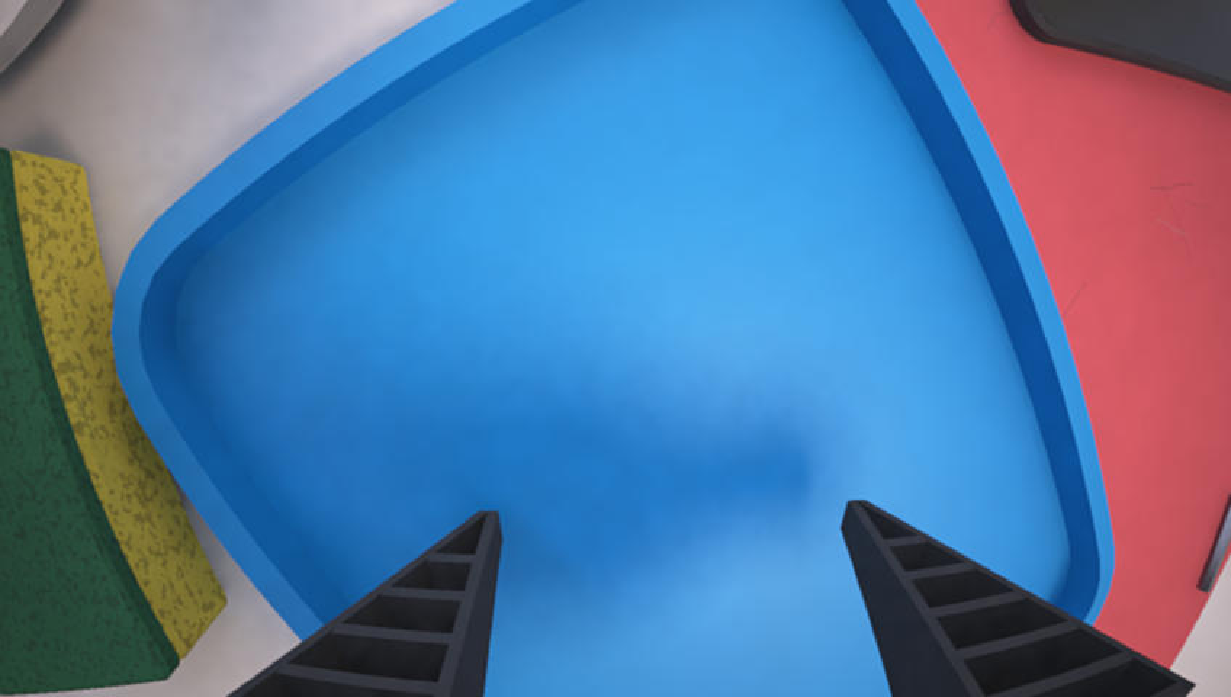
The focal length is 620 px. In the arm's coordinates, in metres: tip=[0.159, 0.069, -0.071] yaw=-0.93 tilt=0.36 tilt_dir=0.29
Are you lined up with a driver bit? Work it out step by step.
Driver bit: pixel (1217, 551)
Going straight down, the gripper lands at: (668, 508)
Error right in the image ≈ 0.230 m
Error up in the image ≈ -0.056 m
Image right, in the arm's axes = (cos(yaw), sin(yaw)) = (cos(-0.93), sin(-0.93)) = (0.598, -0.802)
Image up, in the arm's axes = (-sin(yaw), cos(yaw)) = (0.802, 0.598)
Move = error right × image right + error up × image up = 0.230 × (0.598, -0.802) + (-0.056) × (0.802, 0.598) = (0.093, -0.218) m
Goal = tip + move = (0.159, 0.069) + (0.093, -0.218) = (0.252, -0.149) m
Distance to move = √(0.093² + (-0.218)²) = 0.237 m
Lined up (within 0.02 m)? 0.237 ≥ 0.02, so no
